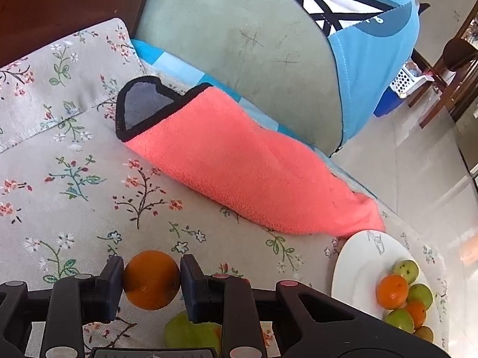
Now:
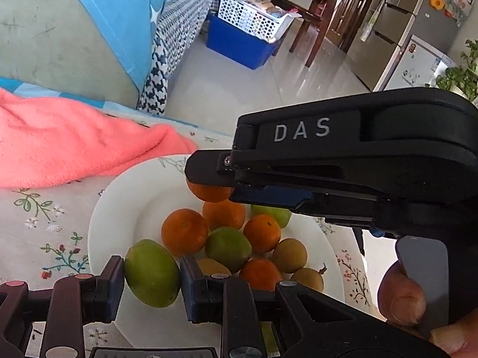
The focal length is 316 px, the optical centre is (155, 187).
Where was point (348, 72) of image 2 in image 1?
[452, 141]
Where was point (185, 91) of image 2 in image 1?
hidden
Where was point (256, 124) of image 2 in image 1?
moved
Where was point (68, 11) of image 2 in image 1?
[316, 55]
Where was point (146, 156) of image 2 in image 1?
[359, 226]
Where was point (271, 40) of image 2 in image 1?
[402, 95]
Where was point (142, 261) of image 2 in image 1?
hidden
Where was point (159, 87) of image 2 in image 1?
hidden
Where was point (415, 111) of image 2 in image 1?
moved
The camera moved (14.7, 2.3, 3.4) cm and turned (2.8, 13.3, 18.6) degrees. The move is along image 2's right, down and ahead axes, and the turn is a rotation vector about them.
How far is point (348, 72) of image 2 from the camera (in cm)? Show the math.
In image 1: (452, 141)
Lens distortion: too large to triangulate
Estimated depth ≈ 261.4 cm
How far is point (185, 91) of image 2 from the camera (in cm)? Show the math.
In image 1: hidden, so can't triangulate
Estimated depth ≈ 114.4 cm
